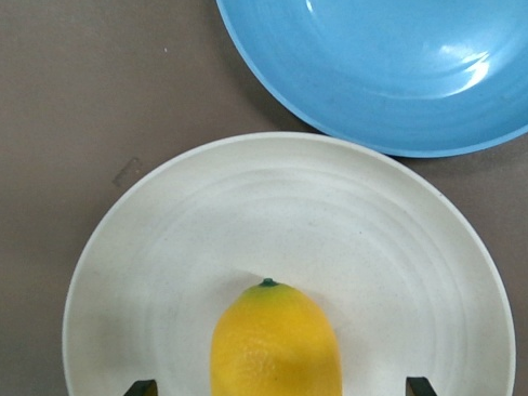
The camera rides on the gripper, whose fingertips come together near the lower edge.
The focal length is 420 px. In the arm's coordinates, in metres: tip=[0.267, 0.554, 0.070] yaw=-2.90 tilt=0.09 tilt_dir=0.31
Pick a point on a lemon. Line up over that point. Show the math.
Lemon: pixel (275, 347)
Spot straight below the gripper: (284, 377)
Gap right in the picture ≈ -0.004 m
Gap up in the picture ≈ 0.011 m
Picture right, in the arm's axes = (cos(yaw), sin(yaw)) = (cos(-2.90), sin(-2.90)) = (-0.971, -0.239)
Picture up, in the arm's axes = (-sin(yaw), cos(yaw)) = (0.239, -0.971)
Move = gap right * picture right + gap up * picture up = -0.004 * (-0.971, -0.239) + 0.011 * (0.239, -0.971) = (0.007, -0.010) m
Target = tip + move = (0.267, 0.554) + (0.007, -0.010) = (0.274, 0.544) m
Distance to move = sqrt(0.007^2 + (-0.010)^2) = 0.012 m
Lined up before moving (within 0.02 m)? 0.012 < 0.02, so yes
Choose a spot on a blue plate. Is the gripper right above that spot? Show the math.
Blue plate: pixel (413, 64)
Spot straight below the gripper: (284, 377)
Gap right in the picture ≈ 0.060 m
Gap up in the picture ≈ 0.138 m
Picture right, in the arm's axes = (cos(yaw), sin(yaw)) = (cos(-2.90), sin(-2.90)) = (-0.971, -0.239)
Picture up, in the arm's axes = (-sin(yaw), cos(yaw)) = (0.239, -0.971)
Move = gap right * picture right + gap up * picture up = 0.060 * (-0.971, -0.239) + 0.138 * (0.239, -0.971) = (-0.025, -0.148) m
Target = tip + move = (0.267, 0.554) + (-0.025, -0.148) = (0.242, 0.406) m
Distance to move = sqrt((-0.025)^2 + (-0.148)^2) = 0.150 m
Lined up (within 0.02 m)? 0.150 >= 0.02, so no
